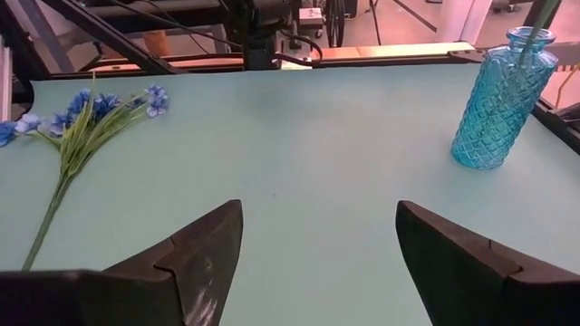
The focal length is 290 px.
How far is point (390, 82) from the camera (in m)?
0.46
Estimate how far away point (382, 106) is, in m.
0.41
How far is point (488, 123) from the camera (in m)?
0.28
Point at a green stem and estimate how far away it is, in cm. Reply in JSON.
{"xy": [65, 179], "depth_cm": 32.8}
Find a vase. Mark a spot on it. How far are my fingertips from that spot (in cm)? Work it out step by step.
Where the fingertips would meet: at (322, 214), depth: about 10.9 cm
Vase: at (514, 75), depth: about 25.2 cm
Ahead = object depth - fingertip depth = 25.2 - 10.9 = 14.3 cm
Right of the fingertips: about 18.1 cm
Down from the fingertips: about -9.5 cm
Total distance = sqrt(ahead^2 + right^2 + down^2) = sqrt(14.3^2 + 18.1^2 + (-9.5)^2) = 24.9 cm
